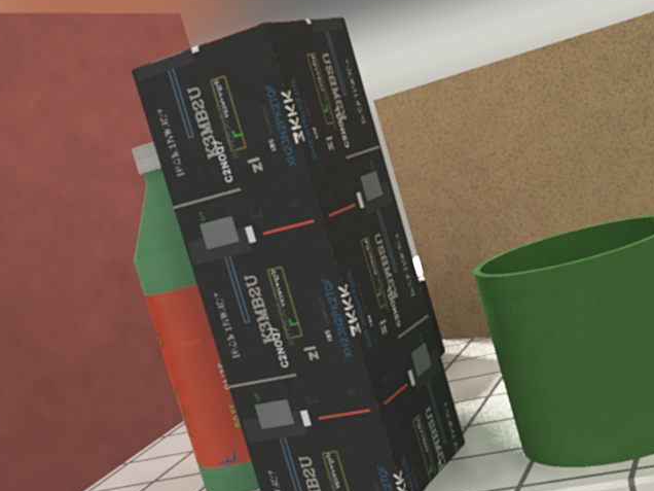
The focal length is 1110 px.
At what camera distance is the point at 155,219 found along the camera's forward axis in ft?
1.78

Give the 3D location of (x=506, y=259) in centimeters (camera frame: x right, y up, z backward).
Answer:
(8.1, -0.7, -50.1)

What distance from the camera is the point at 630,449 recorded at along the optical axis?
1.414ft

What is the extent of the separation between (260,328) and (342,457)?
6.3 cm

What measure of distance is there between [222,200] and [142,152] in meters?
0.10

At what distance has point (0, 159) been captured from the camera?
3.245ft

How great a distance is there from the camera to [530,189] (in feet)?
2.17

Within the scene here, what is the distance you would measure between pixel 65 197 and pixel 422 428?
2.168ft

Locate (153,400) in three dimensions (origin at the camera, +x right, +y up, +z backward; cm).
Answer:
(-17.2, -15.5, -111.5)

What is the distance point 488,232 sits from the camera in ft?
2.29

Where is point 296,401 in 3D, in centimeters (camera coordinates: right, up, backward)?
(-1.3, -6.5, -46.6)

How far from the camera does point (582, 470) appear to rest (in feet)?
1.43

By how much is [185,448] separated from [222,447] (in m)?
0.14

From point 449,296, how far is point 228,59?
0.34 m

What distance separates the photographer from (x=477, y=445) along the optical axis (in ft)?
1.67

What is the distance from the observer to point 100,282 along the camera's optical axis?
1.08 m

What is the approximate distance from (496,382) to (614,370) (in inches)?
7.22

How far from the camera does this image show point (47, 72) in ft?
3.54
